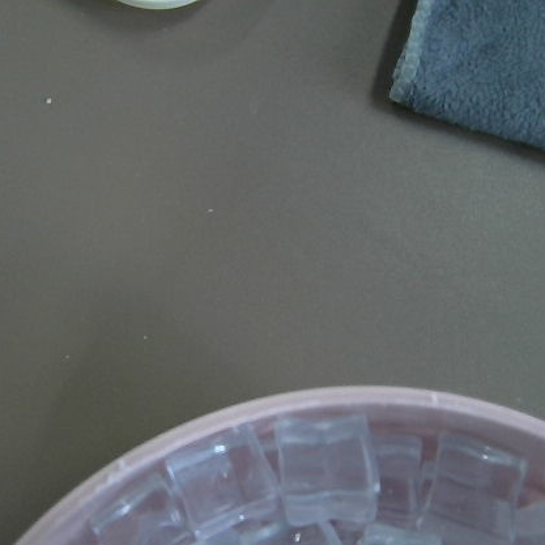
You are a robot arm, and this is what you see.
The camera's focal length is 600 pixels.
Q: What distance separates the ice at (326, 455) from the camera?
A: 16.0 cm
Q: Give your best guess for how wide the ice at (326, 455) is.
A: 2.5 cm
